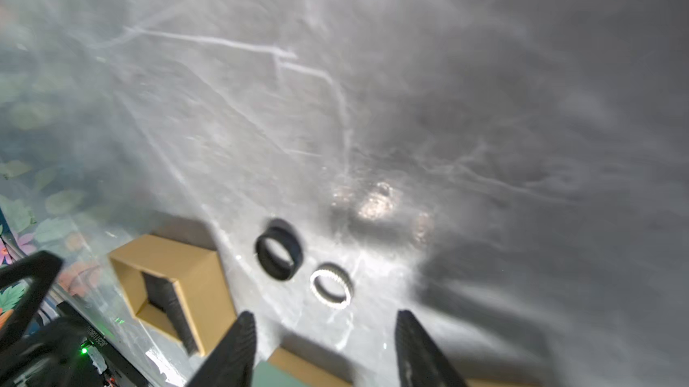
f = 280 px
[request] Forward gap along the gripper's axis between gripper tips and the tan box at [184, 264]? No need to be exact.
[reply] 52 mm
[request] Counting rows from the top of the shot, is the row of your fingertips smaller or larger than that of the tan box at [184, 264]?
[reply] larger
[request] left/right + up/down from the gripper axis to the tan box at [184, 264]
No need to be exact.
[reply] 74 mm to the left; 23 mm down
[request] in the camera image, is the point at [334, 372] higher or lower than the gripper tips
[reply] lower
